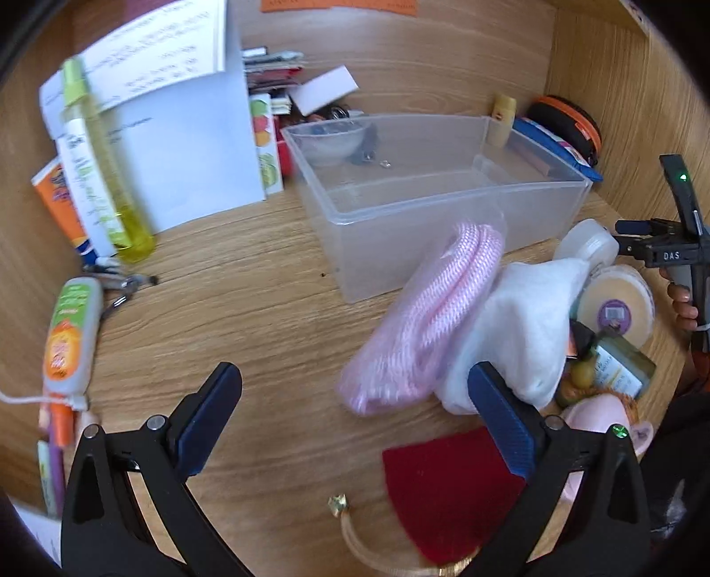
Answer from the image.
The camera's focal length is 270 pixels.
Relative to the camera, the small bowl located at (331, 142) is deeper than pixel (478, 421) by 11.6 centimetres.
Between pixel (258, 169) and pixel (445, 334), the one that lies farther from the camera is pixel (258, 169).
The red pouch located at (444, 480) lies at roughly 10.4 centimetres from the camera.
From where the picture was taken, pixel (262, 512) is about 9.6 centimetres away.
